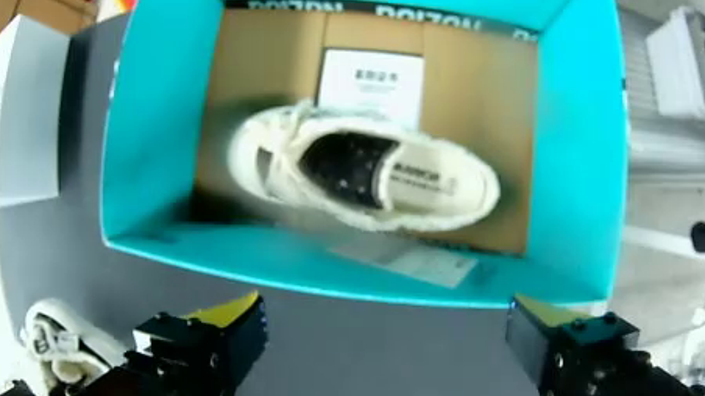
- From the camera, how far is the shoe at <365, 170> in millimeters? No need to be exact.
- Approximately 282 mm.
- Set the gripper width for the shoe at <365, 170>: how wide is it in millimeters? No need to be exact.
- Approximately 85 mm.
